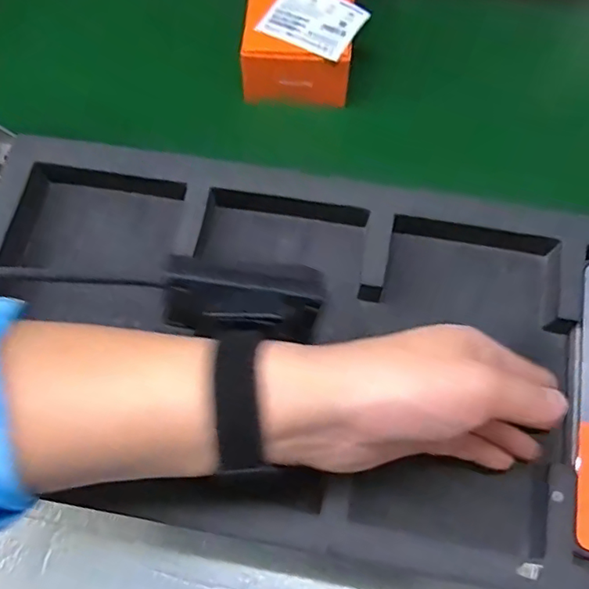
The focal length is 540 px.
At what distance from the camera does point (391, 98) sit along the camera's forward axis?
2.635 ft

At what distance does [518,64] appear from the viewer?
764 mm

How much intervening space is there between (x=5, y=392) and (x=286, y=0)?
0.48 meters

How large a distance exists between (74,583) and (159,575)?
63mm

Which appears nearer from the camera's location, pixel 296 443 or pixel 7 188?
pixel 296 443

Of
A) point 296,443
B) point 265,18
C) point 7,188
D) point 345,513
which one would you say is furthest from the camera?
point 265,18

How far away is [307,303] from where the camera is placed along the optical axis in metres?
0.24

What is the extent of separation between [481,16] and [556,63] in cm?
11.5

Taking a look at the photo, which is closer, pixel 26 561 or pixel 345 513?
pixel 345 513

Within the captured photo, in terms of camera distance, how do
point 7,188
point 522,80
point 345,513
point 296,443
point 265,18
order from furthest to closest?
1. point 522,80
2. point 265,18
3. point 7,188
4. point 345,513
5. point 296,443

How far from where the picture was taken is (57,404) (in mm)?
197

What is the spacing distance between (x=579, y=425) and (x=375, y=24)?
25.22 inches

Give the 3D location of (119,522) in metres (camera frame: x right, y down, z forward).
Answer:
(-0.134, 0.176, 0.392)

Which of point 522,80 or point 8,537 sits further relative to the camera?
point 522,80

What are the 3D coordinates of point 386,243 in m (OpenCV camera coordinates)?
(0.055, -0.027, 0.338)

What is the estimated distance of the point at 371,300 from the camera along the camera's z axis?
343 millimetres

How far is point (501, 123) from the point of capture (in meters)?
0.78

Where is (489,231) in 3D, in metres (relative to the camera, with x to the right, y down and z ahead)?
(0.120, -0.035, 0.346)

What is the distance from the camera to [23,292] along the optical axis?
13.58 inches

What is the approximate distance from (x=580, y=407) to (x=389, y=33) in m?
0.63

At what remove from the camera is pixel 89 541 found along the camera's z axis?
1.269ft

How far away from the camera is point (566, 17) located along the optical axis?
731 millimetres
